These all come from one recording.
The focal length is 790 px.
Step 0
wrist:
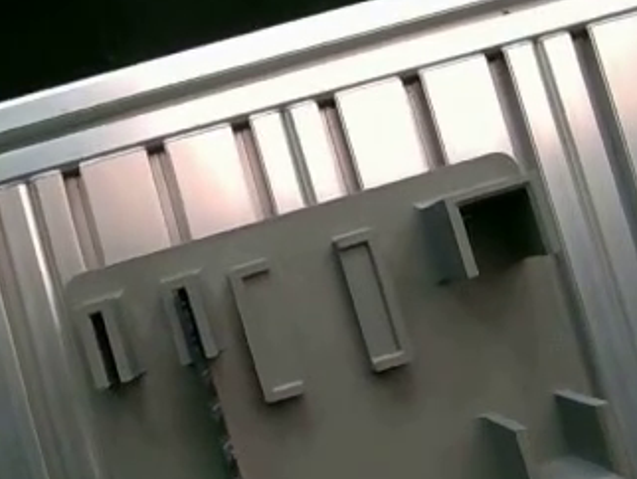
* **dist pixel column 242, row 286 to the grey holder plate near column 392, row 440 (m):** 0.093
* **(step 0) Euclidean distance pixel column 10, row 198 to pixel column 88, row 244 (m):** 0.040
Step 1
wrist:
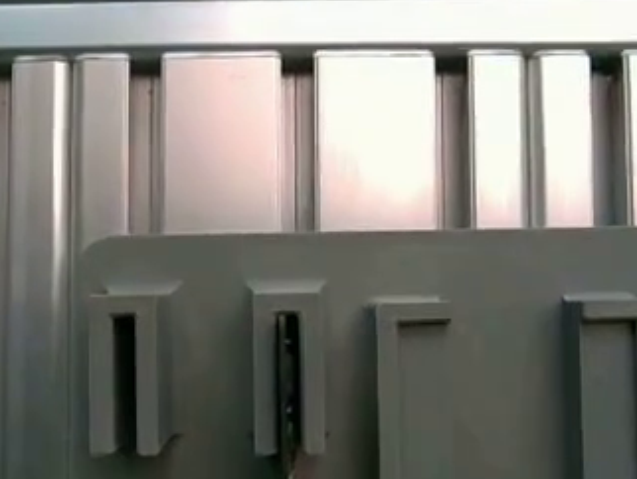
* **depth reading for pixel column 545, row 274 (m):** 0.200
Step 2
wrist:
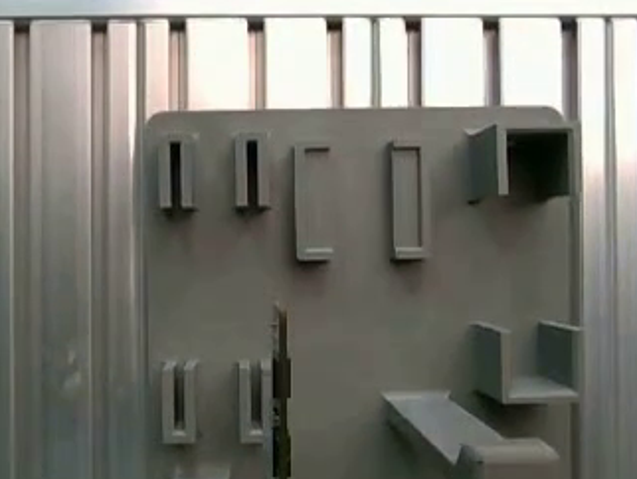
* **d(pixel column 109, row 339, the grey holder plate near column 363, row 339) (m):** 0.125
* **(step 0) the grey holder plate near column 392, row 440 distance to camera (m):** 0.342
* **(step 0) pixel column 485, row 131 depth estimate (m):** 0.362
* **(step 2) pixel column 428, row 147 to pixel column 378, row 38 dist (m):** 0.063
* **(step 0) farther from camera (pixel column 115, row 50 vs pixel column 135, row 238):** pixel column 115, row 50
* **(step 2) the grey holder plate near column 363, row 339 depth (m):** 0.390
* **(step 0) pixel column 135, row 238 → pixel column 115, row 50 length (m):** 0.892
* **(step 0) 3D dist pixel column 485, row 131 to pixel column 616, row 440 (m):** 0.140
